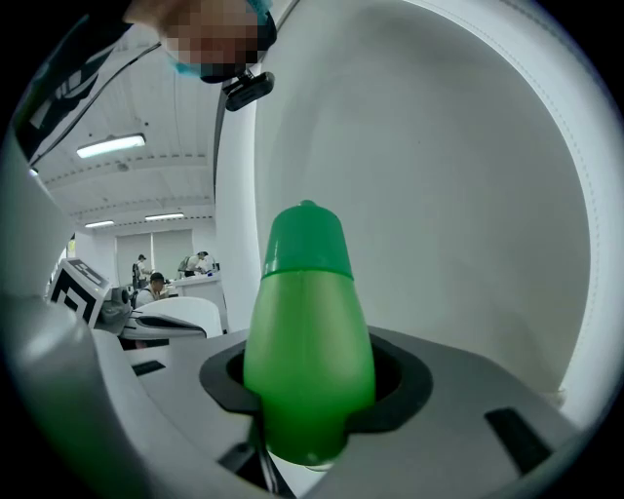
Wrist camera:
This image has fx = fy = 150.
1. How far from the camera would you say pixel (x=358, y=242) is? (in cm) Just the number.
22.1
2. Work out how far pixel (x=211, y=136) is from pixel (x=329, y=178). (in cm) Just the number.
265.5
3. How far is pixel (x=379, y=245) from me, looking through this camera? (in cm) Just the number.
19.3
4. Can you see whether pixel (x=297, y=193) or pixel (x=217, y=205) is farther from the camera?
pixel (x=217, y=205)
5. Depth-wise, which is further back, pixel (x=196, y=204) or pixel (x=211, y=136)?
pixel (x=196, y=204)
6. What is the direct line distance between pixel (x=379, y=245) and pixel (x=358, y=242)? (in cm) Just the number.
3.6
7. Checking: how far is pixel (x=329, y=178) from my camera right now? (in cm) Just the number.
25.0
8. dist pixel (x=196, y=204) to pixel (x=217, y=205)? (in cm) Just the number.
435.0
